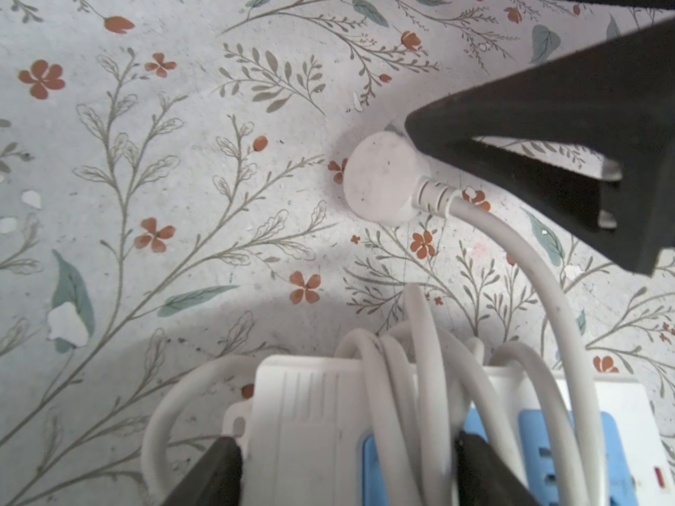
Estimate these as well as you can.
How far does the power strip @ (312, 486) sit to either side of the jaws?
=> Close to 11 mm left.
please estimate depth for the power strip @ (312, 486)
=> Maybe 86 mm.
